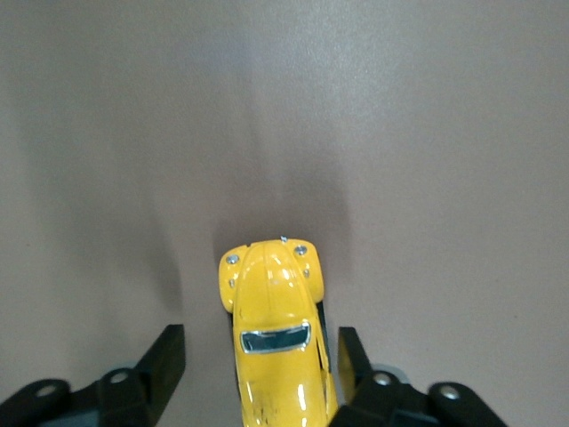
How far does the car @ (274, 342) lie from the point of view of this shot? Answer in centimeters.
About 14.0 centimetres.
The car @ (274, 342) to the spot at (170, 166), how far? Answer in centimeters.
About 9.4 centimetres.
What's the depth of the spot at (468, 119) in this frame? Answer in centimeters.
About 16.7 centimetres.
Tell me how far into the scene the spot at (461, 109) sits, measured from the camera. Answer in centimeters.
About 16.7 centimetres.
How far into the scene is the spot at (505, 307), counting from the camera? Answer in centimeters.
About 17.8 centimetres.
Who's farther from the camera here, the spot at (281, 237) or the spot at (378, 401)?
The spot at (281, 237).
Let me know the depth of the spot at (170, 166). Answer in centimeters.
About 16.6 centimetres.
